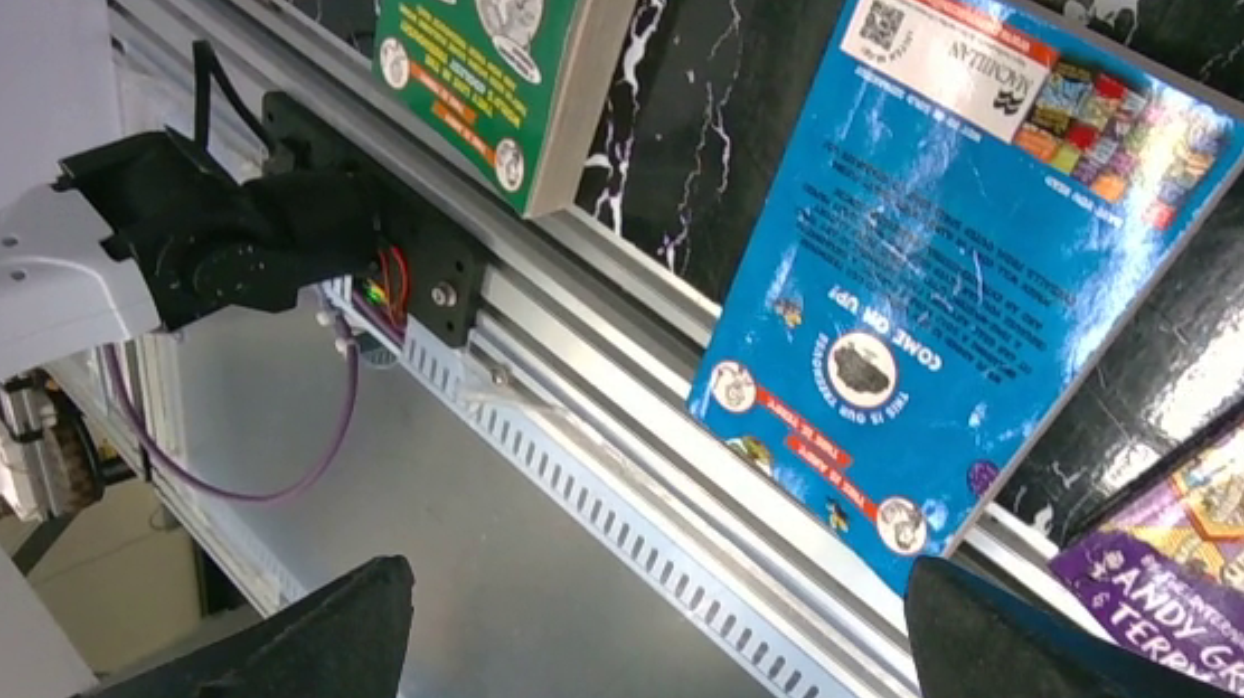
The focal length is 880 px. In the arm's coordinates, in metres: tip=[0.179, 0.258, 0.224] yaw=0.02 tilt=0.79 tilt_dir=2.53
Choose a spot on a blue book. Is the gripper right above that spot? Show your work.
Blue book: at (999, 175)
Where the gripper would land: (1030, 324)
Offset right in the image ≈ -0.017 m
Offset up in the image ≈ 0.044 m
Image right, in the arm's axes = (cos(yaw), sin(yaw)) = (cos(0.02), sin(0.02)) = (1.000, 0.020)
Image up, in the arm's axes = (-sin(yaw), cos(yaw)) = (-0.020, 1.000)
Move = offset right × image right + offset up × image up = -0.017 × (1.000, 0.020) + 0.044 × (-0.020, 1.000) = (-0.018, 0.044) m
Goal = tip + move = (0.179, 0.258) + (-0.018, 0.044) = (0.161, 0.302) m
Length of the move = √((-0.018)² + 0.044²) = 0.048 m
Lined up (within 0.02 m)? 0.048 ≥ 0.02, so no
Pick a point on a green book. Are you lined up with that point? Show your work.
Green book: at (506, 7)
Where the gripper would land: (1030, 324)
Offset right in the image ≈ -0.232 m
Offset up in the image ≈ 0.099 m
Image right, in the arm's axes = (cos(yaw), sin(yaw)) = (cos(0.02), sin(0.02)) = (1.000, 0.020)
Image up, in the arm's axes = (-sin(yaw), cos(yaw)) = (-0.020, 1.000)
Move = offset right × image right + offset up × image up = -0.232 × (1.000, 0.020) + 0.099 × (-0.020, 1.000) = (-0.234, 0.094) m
Goal = tip + move = (0.179, 0.258) + (-0.234, 0.094) = (-0.055, 0.352) m
Length of the move = √((-0.234)² + 0.094²) = 0.252 m
Lined up (within 0.02 m)? 0.252 ≥ 0.02, so no
